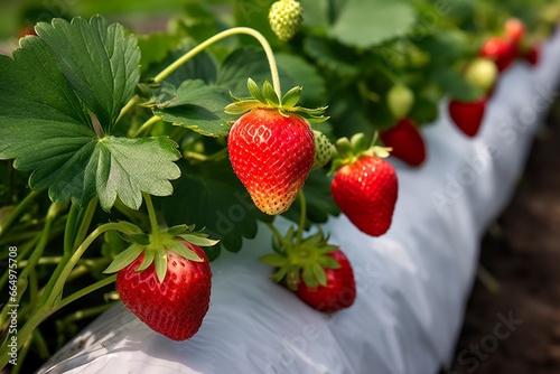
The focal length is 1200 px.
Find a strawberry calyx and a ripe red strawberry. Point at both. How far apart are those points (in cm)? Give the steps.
Strawberry calyx: at (159, 248), depth: about 44.8 cm
Ripe red strawberry: at (272, 146), depth: about 44.5 cm
Difference in the image plane: about 5.7 cm
Depth difference = 44.8 - 44.5 = 0.3 cm
Straight-line distance = sqrt(difference in the image plane^2 + depth difference^2) = sqrt(5.7^2 + 0.3^2) = 5.7 cm
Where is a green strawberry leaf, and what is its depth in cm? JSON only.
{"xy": [95, 63], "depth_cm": 46.7}
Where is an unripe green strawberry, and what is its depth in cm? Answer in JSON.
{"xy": [322, 150], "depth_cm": 50.9}
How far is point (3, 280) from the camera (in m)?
0.507
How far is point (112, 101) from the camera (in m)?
0.465
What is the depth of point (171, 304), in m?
0.443
